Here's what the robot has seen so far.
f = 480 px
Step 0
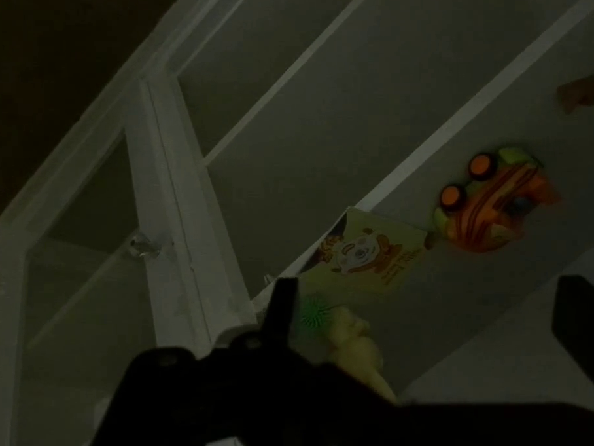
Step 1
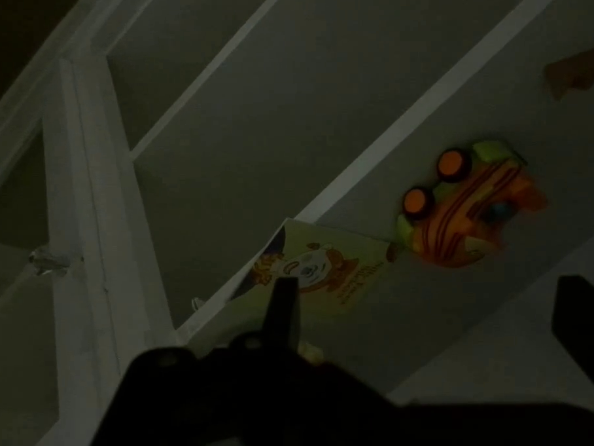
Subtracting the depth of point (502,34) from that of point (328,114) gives thirty-three centimetres.
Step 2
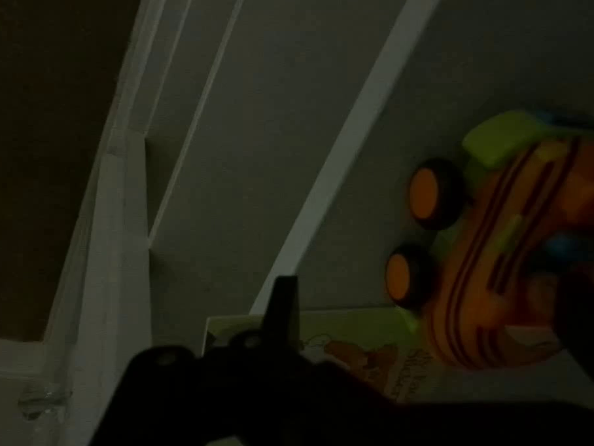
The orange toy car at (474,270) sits eighteen centimetres from the camera.
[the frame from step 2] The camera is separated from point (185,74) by seventy centimetres.
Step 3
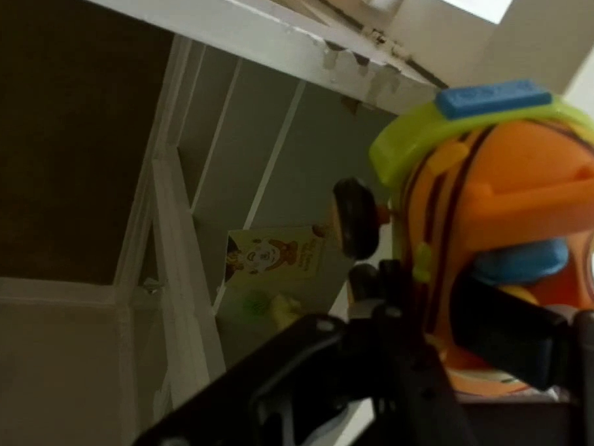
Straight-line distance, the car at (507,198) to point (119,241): one hundred forty-four centimetres.
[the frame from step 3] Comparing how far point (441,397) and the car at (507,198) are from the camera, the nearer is point (441,397).
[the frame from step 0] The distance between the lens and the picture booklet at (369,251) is fifty-two centimetres.
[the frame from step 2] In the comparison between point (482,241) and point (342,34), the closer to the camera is point (482,241).
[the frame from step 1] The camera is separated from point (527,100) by thirty-eight centimetres.
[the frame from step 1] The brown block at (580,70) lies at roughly thirty-six centimetres from the camera.
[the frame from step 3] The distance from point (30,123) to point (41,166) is eleven centimetres.
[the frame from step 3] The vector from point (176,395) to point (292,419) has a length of sixty-seven centimetres.
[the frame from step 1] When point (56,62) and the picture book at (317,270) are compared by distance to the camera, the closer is the picture book at (317,270).
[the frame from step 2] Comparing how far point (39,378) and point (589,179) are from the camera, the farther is point (39,378).
